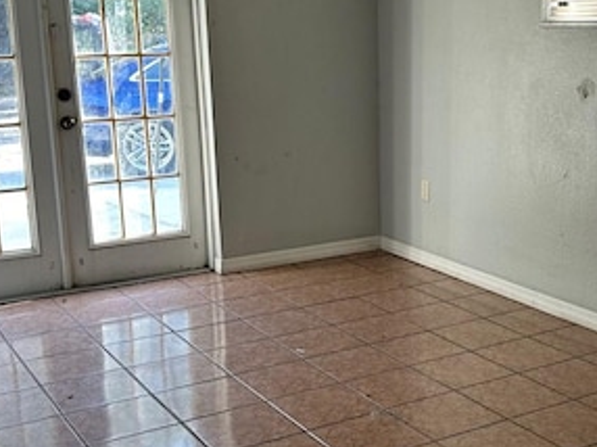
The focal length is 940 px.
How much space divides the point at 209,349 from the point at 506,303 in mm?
1468

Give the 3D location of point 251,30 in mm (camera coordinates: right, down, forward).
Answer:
(-235, -1005, 5015)

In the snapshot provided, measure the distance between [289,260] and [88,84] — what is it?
143 centimetres

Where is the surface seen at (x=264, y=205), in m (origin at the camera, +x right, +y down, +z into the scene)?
(-0.18, -0.09, 5.23)

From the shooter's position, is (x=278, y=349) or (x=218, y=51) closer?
(x=278, y=349)

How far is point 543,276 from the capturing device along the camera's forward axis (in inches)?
171

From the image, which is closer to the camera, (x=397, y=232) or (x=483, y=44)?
(x=483, y=44)

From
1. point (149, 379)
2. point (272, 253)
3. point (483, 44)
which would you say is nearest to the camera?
point (149, 379)

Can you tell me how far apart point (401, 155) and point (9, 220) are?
2.08 meters

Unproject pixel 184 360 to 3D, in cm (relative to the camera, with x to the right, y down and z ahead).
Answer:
(-46, 56, 388)

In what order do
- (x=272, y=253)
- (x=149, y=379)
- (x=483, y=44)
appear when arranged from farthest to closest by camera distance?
(x=272, y=253) → (x=483, y=44) → (x=149, y=379)

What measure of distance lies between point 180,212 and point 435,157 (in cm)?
140

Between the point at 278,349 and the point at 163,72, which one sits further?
the point at 163,72

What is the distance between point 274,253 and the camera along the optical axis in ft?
17.4

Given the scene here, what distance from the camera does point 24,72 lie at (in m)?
4.62

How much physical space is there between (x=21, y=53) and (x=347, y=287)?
191 cm

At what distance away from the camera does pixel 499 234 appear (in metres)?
4.59

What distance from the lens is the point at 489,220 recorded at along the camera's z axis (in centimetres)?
465

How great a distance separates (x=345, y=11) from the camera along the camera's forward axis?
5237 mm

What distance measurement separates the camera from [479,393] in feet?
11.2

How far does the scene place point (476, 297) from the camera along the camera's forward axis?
4589mm

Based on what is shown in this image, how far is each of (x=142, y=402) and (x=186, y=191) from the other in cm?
188

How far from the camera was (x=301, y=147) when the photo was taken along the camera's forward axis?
5258 mm
